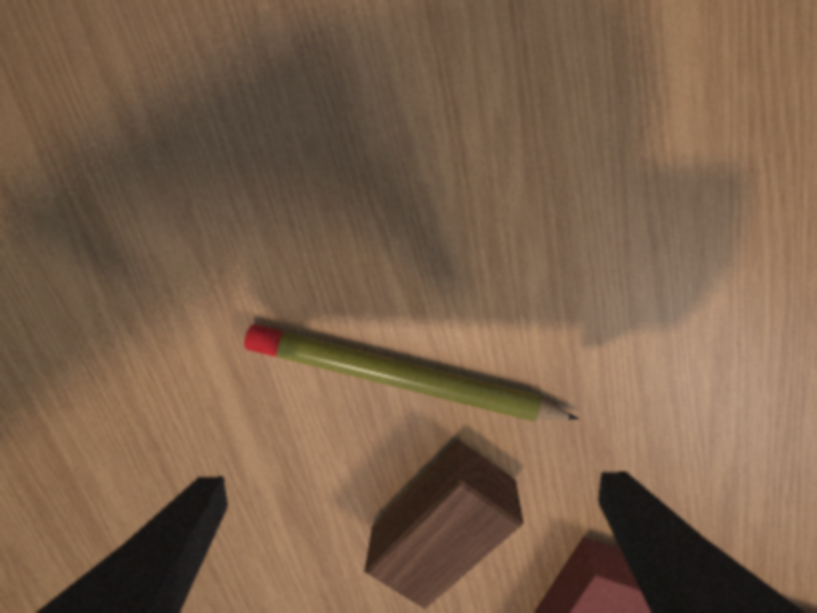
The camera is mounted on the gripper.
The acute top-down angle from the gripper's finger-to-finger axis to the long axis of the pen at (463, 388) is 15 deg.
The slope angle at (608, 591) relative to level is 1 deg.
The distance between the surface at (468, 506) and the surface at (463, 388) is 2 inches.
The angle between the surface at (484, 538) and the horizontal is 0 deg.
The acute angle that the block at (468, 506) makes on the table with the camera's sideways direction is 52 deg.
